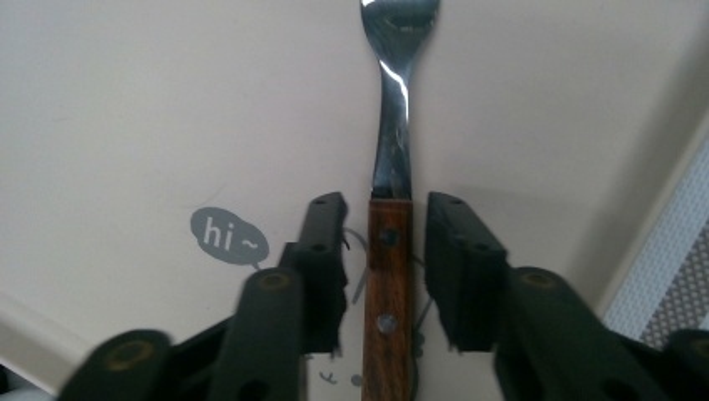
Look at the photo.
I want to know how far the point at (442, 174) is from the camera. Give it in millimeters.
Estimated at 115 millimeters.

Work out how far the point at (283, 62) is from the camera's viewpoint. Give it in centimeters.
I'd say 12.4 centimeters.

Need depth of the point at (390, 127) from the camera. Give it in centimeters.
I'd say 11.0 centimeters.

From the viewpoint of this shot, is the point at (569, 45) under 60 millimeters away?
no

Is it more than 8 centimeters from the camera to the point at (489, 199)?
yes

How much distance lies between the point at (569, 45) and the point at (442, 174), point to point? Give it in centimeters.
Best guess: 5.1 centimeters.

